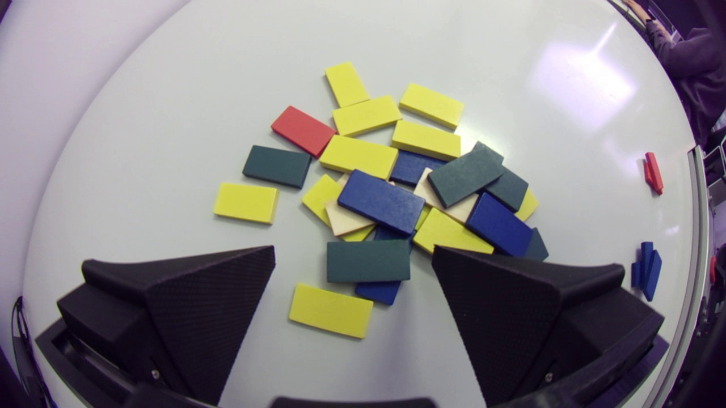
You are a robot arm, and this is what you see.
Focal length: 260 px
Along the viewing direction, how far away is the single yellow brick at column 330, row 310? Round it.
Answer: approximately 12 cm
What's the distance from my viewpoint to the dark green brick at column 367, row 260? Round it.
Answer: approximately 13 cm
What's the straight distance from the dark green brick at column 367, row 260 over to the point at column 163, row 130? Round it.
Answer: approximately 21 cm
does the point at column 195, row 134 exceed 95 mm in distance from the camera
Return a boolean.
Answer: true
